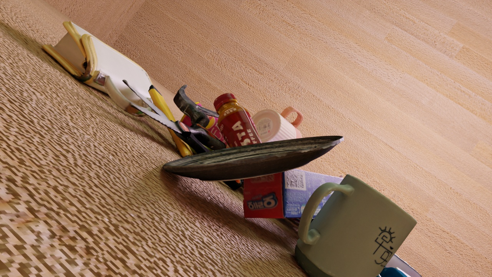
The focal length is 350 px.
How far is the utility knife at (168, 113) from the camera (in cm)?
51.3
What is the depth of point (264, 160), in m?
0.342
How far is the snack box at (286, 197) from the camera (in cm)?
45.2
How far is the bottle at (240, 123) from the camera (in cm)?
57.9
